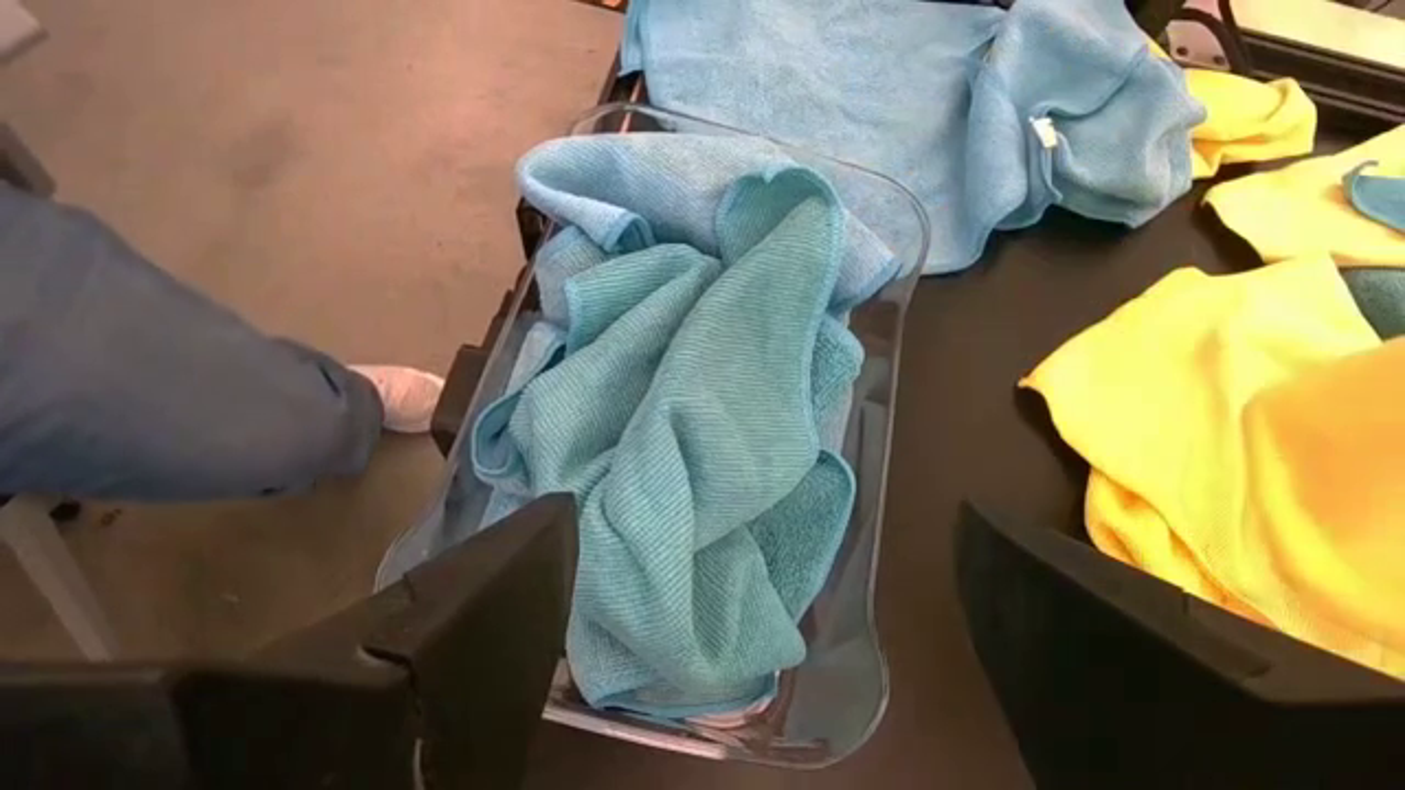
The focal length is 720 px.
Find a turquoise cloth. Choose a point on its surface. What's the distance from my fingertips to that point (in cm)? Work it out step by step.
Where the fingertips would meet: at (777, 521), depth ≈ 10.9 cm
Turquoise cloth: at (694, 363), depth ≈ 25.9 cm
Forward = object depth - fingertip depth = 25.9 - 10.9 = 15.0 cm
Right of the fingertips ≈ -1.5 cm
Down from the fingertips ≈ -3.2 cm
Total distance = √(forward² + right² + down²) = √(15.0² + (-1.5)² + (-3.2)²) = 15.4 cm
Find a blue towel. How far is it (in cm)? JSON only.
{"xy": [1017, 108], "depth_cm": 45.6}
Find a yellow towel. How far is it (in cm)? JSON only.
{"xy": [1226, 393], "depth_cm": 38.6}
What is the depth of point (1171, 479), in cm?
37.2
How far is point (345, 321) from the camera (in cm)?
124.6
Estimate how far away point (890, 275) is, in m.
0.288
